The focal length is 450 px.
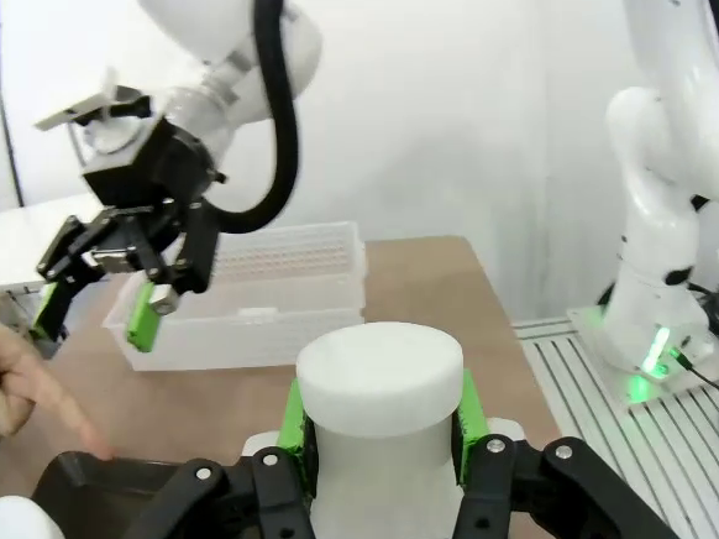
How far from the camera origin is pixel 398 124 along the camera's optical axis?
4.051 feet

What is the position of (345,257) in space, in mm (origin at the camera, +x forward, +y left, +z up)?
(579, 18, 15)

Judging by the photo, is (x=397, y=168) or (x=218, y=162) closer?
(x=218, y=162)

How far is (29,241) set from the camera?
913 mm

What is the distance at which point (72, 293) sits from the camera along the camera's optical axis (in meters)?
0.276

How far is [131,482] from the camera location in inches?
12.39

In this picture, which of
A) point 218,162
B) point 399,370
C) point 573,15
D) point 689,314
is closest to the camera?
point 399,370

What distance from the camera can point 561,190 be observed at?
129.5 cm

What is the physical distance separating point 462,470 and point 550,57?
132.7cm

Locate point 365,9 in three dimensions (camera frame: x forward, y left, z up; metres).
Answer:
(1.078, -0.014, 0.706)

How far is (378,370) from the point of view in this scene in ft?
0.389

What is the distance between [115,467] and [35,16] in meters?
1.632

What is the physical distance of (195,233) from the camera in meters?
0.263

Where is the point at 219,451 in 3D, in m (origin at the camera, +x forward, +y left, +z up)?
(0.367, 0.126, -0.163)

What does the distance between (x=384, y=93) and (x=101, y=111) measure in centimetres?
105.1

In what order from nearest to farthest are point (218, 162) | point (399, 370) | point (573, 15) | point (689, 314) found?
1. point (399, 370)
2. point (218, 162)
3. point (689, 314)
4. point (573, 15)

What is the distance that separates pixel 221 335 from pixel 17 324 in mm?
2206

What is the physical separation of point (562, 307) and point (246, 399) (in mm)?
1351

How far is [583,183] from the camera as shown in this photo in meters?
1.276

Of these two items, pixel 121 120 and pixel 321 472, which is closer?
pixel 321 472

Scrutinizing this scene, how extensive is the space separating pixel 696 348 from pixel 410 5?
41.67 inches

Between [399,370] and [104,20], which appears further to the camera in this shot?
[104,20]

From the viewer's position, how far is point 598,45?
3.553 ft
